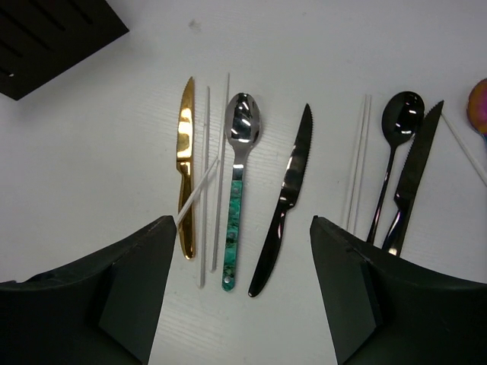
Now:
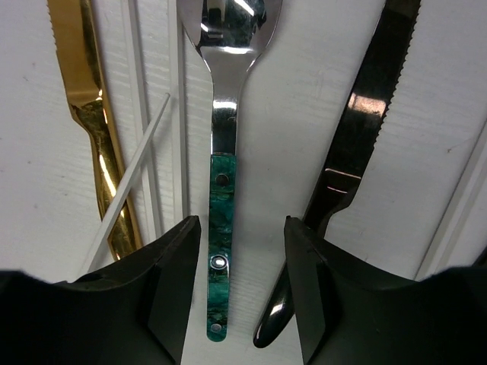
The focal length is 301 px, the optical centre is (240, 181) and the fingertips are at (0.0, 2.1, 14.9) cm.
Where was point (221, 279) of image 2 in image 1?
[233, 245]
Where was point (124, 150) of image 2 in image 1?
[194, 183]
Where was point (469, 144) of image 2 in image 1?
[346, 178]
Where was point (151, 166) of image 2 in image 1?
[205, 189]
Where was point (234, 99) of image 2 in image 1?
[242, 163]
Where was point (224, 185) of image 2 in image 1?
[236, 194]
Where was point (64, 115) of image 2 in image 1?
[173, 168]
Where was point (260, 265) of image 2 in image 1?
[253, 242]
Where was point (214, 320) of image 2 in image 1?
[226, 274]
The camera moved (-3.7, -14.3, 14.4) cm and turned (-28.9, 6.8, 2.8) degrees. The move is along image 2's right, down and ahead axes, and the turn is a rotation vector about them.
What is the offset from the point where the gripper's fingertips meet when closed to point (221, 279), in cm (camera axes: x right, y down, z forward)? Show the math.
Same point in image 1: (233, 245)
Lens distortion: small
Corrected for the turn = (233, 245) rotated by (28.9, -6.8, -2.8) degrees = (195, 91)
Shift in y = 91 - 279 = -188 px
Pixels from centre = 91 - 181 = -90 px
Depth = (focal length * move down - pixels from centre * move ahead) / shift = (301 * (-14.3) - (-90) * 14.4) / (-188) = (-4304.3 - (-1296)) / (-188) = -3008.3 / (-188) = 16.0 cm
Right of the camera = (x - centre x) * depth / focal length = (221 - 240) * 16.0 / 301 = -1.0 cm
Down from the camera = (y - centre y) * depth / focal length = (279 - 181) * 16.0 / 301 = 5.2 cm
Offset = (right, down, depth) - fingertips = (-1.0, 5.2, 16.0) - (0.0, 2.1, 14.9) = (-1.0, 3.1, 1.1) cm
Is that point where the fingertips would close? no
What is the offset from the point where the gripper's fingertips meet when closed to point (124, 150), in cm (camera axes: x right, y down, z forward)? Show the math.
Same point in image 1: (194, 183)
Lens distortion: small
Corrected for the turn = (194, 183) rotated by (28.9, -6.8, -2.8) degrees = (143, 19)
Shift in y = 19 - 150 = -131 px
Pixels from centre = 19 - 181 = -162 px
Depth = (focal length * move down - pixels from centre * move ahead) / shift = (301 * (-14.3) - (-162) * 14.4) / (-131) = (-4304.3 - (-2332.8)) / (-131) = -1971.5 / (-131) = 15.0 cm
Right of the camera = (x - centre x) * depth / focal length = (124 - 240) * 15.0 / 301 = -5.8 cm
Down from the camera = (y - centre y) * depth / focal length = (150 - 181) * 15.0 / 301 = -1.5 cm
Offset = (right, down, depth) - fingertips = (-5.8, -1.5, 15.0) - (0.0, 2.1, 14.9) = (-5.8, -3.6, 0.1) cm
Is that point where the fingertips would close? no
